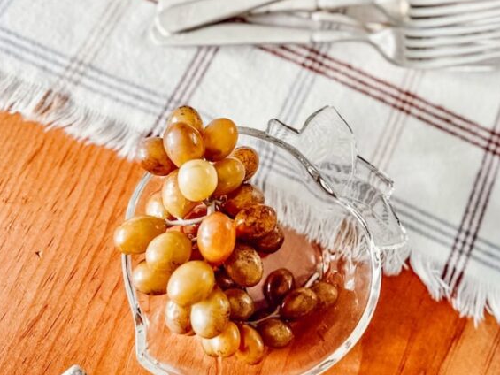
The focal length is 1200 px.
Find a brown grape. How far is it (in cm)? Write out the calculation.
Location: (216, 237)
Opposite edges: (215, 263), (217, 212)
Apparent span = sqrt((217 - 215)^2 + (263 - 212)^2) = 51 px
True span: about 2.2 cm
Depth = focal length * true span / apparent span = 1200 * 2.2 / 51 = 51.8 cm
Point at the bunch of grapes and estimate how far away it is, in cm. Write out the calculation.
Location: (214, 243)
Opposite edges: (169, 118), (259, 359)
Apparent span = sqrt((259 - 169)^2 + (359 - 118)^2) = 257 px
True span: about 11.3 cm
Depth = focal length * true span / apparent span = 1200 * 11.3 / 257 = 52.8 cm
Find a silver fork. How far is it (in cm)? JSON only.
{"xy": [377, 38], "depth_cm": 62.9}
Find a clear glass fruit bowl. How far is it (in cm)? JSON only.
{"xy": [312, 248], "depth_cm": 57.9}
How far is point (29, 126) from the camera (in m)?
0.604
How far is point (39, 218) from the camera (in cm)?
58.6
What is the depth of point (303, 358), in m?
0.546
